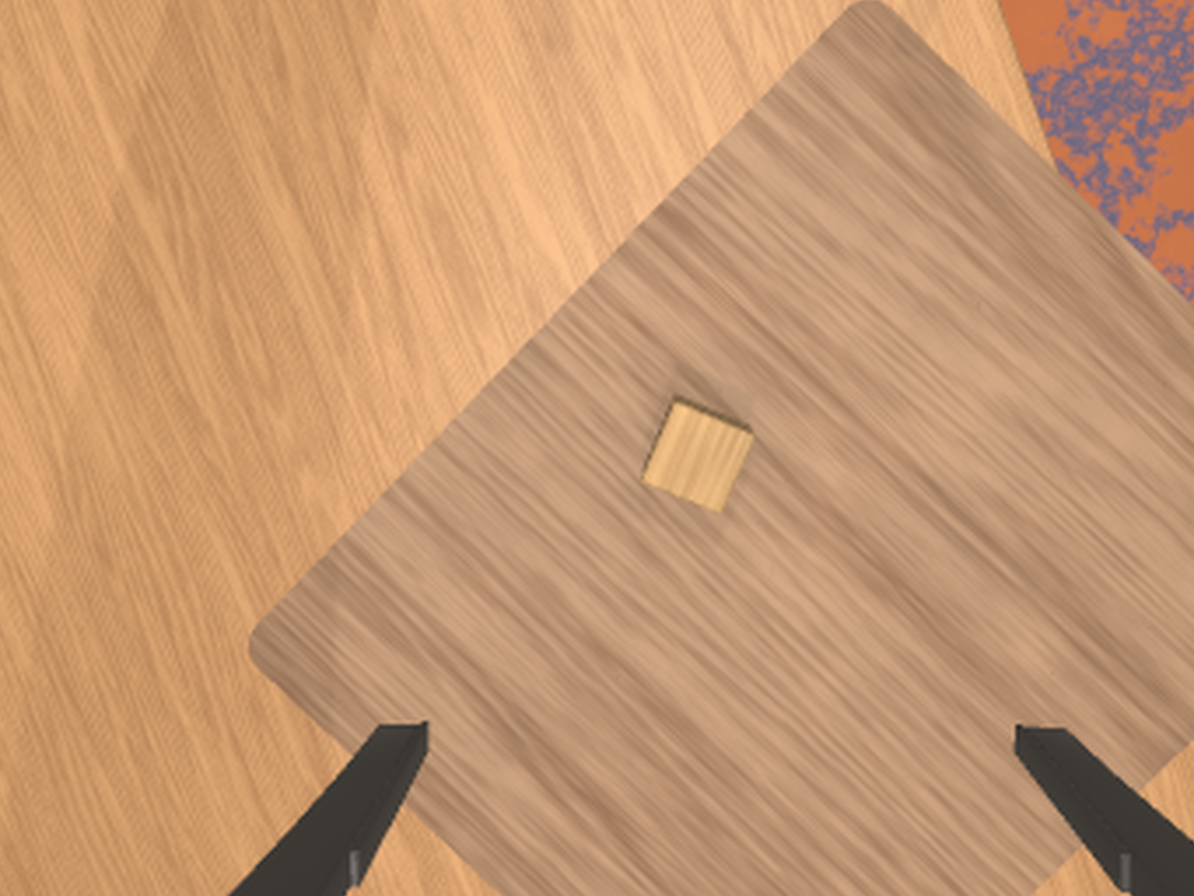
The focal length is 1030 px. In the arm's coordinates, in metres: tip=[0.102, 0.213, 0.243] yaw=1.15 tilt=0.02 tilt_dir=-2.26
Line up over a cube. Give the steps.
Cube: at (698, 453)
Where the gripper would land: (693, 454)
Error right in the image ≈ 0.003 m
Error up in the image ≈ 0.001 m
Image right, in the arm's axes = (cos(yaw), sin(yaw)) = (cos(1.15), sin(1.15)) = (0.408, 0.913)
Image up, in the arm's axes = (-sin(yaw), cos(yaw)) = (-0.913, 0.408)
Move = error right × image right + error up × image up = 0.003 × (0.408, 0.913) + 0.001 × (-0.913, 0.408) = (0.000, 0.003) m
Target = tip + move = (0.102, 0.213) + (0.000, 0.003) = (0.102, 0.216) m
Length of the move = √(0.000² + 0.003²) = 0.003 m
Lined up before moving (within 0.02 m)? 0.003 < 0.02, so yes
